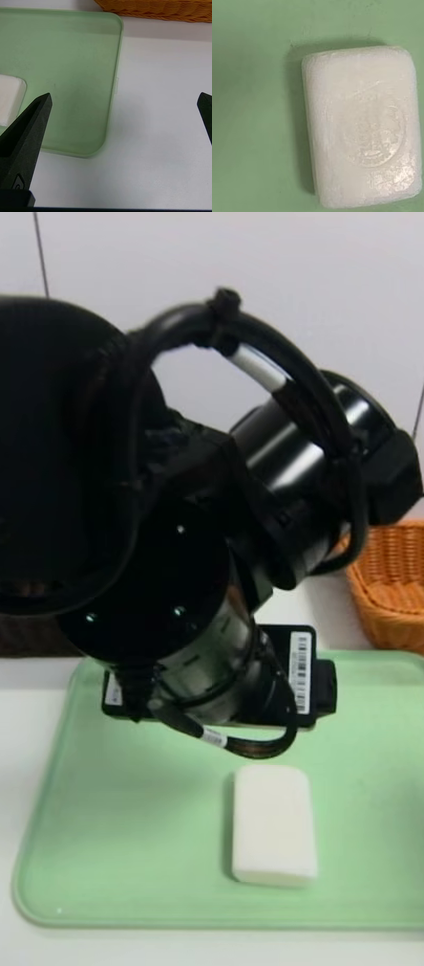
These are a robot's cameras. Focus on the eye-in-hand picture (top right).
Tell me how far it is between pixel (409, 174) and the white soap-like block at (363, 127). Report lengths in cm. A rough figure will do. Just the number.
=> 4
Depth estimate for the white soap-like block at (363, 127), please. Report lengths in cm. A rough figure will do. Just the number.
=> 24
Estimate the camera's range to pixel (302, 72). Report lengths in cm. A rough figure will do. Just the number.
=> 26
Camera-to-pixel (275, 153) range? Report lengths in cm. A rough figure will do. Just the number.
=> 26
